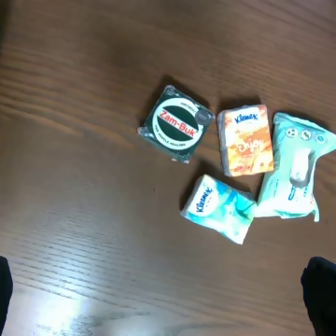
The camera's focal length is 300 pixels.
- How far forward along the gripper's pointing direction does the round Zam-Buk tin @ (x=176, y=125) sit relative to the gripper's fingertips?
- approx. 24 centimeters
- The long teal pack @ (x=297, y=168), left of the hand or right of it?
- right
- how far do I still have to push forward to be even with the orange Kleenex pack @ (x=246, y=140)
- approx. 24 centimeters
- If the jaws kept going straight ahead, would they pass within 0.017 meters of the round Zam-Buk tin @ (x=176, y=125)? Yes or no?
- no
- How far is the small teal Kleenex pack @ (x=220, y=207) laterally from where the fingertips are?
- 7 centimeters right
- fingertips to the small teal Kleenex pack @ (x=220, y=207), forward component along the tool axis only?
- approx. 20 centimeters
